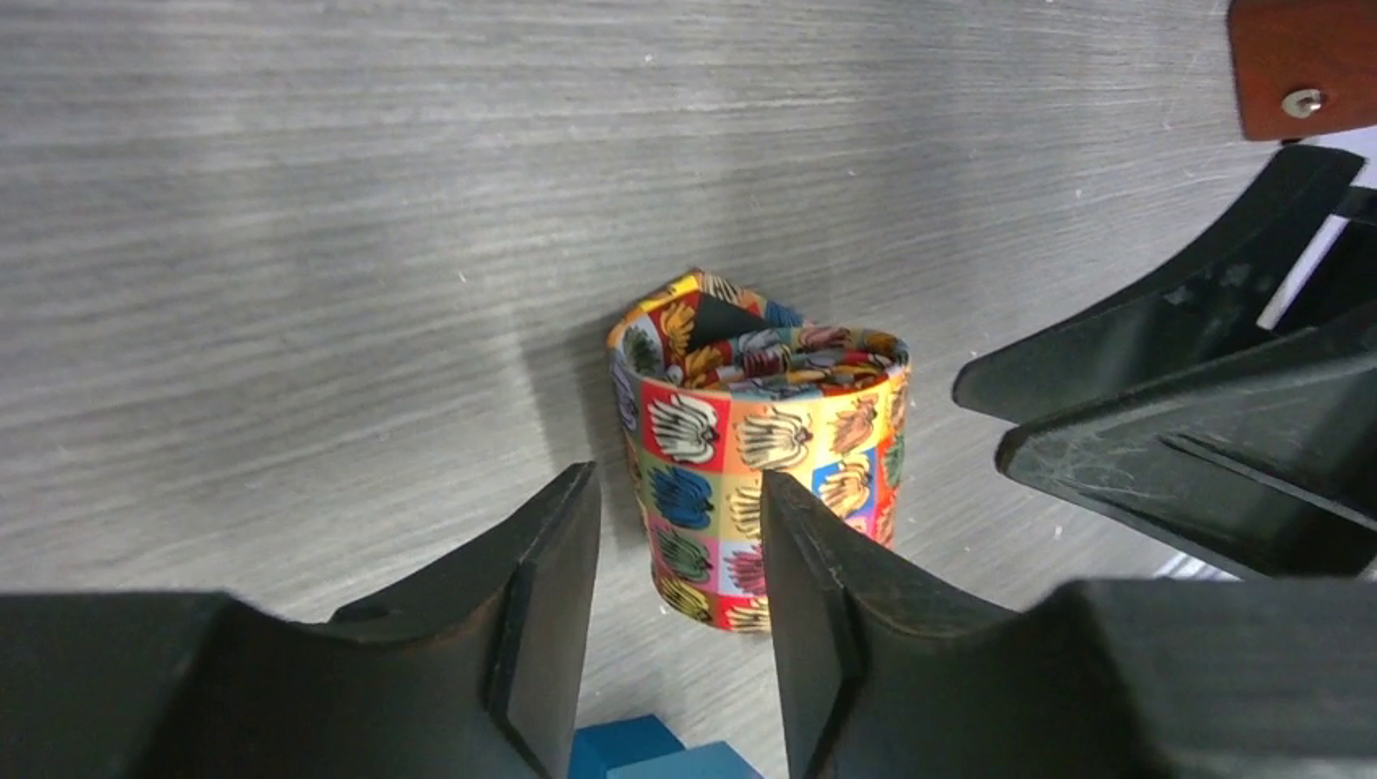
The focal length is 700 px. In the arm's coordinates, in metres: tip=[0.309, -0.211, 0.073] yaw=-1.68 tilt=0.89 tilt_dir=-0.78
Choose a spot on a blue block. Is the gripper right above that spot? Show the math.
Blue block: at (614, 745)
Where the gripper would land: (550, 421)
Gap right in the image: about 0.014 m
Gap up in the image: about -0.108 m
Image right, in the arm's axes = (cos(yaw), sin(yaw)) = (cos(-1.68), sin(-1.68)) = (-0.109, -0.994)
Image up, in the arm's axes = (-sin(yaw), cos(yaw)) = (0.994, -0.109)
Move = gap right * image right + gap up * image up = 0.014 * (-0.109, -0.994) + (-0.108) * (0.994, -0.109) = (-0.109, -0.002) m
New position = tip + move = (0.309, -0.211) + (-0.109, -0.002) = (0.200, -0.213) m
Distance to move = sqrt((-0.109)^2 + (-0.002)^2) = 0.109 m
Lined up (within 0.02 m)? 0.109 >= 0.02, so no
